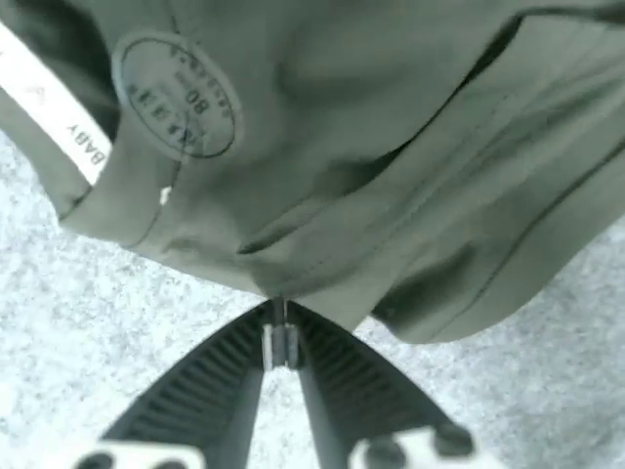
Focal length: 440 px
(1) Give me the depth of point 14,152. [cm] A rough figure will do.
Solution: 14 centimetres
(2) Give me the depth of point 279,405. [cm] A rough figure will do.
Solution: 20 centimetres
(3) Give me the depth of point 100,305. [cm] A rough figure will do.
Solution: 17 centimetres
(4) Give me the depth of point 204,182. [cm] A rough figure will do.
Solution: 12 centimetres
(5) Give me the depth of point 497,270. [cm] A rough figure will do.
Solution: 16 centimetres
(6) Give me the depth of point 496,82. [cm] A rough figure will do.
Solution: 12 centimetres
